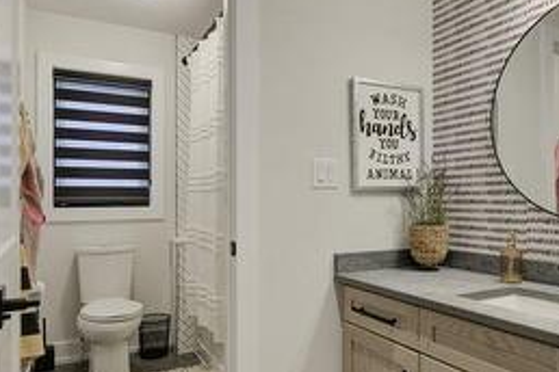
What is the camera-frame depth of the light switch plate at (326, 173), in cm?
192.9
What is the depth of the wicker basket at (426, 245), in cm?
198.6
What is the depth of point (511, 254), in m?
1.781
